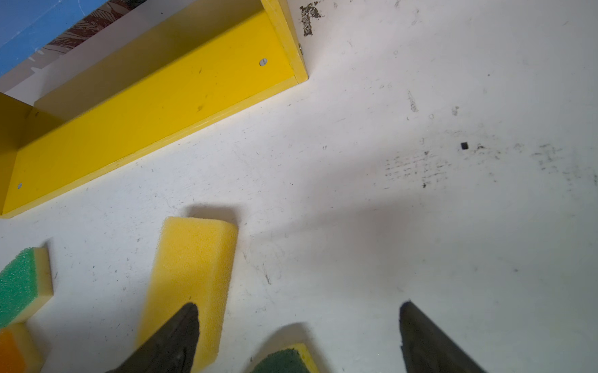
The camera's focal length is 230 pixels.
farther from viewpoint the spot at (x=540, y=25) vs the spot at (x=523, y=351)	The spot at (x=540, y=25)
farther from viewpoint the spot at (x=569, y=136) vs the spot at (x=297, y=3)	The spot at (x=297, y=3)
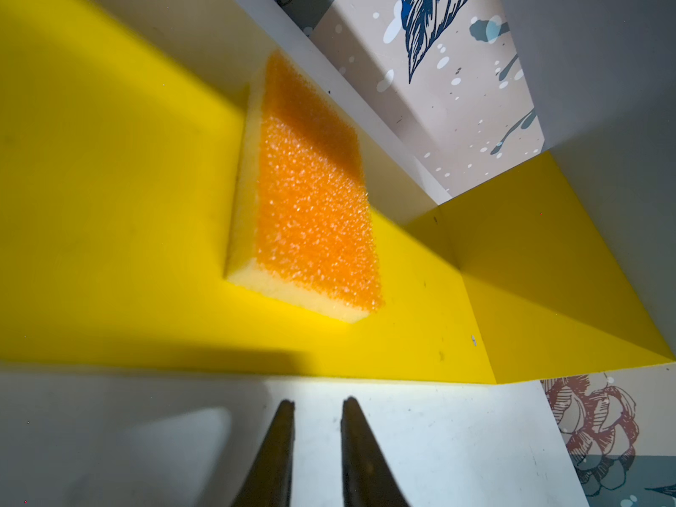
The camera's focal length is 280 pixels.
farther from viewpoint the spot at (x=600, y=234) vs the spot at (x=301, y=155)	The spot at (x=600, y=234)
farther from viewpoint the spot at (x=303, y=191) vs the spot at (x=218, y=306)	The spot at (x=303, y=191)
